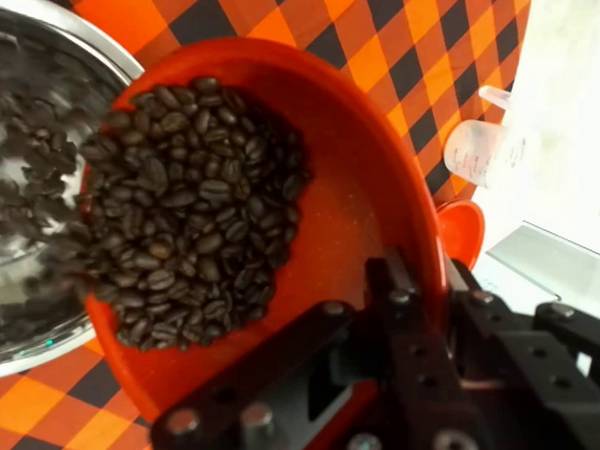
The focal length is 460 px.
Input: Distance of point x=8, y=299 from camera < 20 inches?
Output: Yes
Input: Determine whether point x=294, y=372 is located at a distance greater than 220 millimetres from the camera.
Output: No
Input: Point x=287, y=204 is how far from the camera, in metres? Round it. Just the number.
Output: 0.20
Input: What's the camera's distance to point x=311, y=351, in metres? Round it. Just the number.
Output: 0.10
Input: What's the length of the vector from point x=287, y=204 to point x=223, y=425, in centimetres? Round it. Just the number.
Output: 12
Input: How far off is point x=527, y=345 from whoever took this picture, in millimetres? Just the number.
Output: 98
